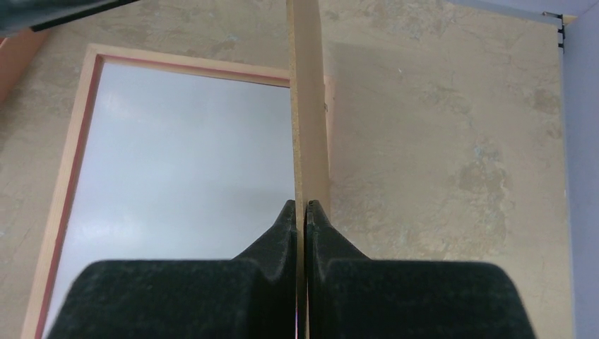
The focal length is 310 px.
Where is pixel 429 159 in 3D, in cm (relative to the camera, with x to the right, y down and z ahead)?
(18.5, -2.2, 45.7)

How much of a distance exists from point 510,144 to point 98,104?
1.986 ft

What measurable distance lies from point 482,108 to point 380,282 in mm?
543

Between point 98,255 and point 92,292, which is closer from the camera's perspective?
point 92,292

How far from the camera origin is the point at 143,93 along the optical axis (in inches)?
16.21

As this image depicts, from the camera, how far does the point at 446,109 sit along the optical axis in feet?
1.562

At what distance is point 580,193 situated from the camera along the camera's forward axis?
0.481 m

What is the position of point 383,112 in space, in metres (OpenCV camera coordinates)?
(0.117, -0.093, 0.460)

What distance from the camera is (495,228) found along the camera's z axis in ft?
1.489

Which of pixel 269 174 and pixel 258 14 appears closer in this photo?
pixel 269 174

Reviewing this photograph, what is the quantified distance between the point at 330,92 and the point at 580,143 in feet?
1.373

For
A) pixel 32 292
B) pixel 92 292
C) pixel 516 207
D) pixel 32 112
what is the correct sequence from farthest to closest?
pixel 516 207 → pixel 32 112 → pixel 32 292 → pixel 92 292

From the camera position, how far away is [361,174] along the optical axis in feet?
1.438

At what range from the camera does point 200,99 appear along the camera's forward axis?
1.382 feet

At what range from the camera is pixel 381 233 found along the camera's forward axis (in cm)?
42.8

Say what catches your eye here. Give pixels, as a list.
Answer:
- plain brown backing board [307,106]

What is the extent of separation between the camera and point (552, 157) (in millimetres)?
489

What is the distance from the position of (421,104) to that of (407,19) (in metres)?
0.147
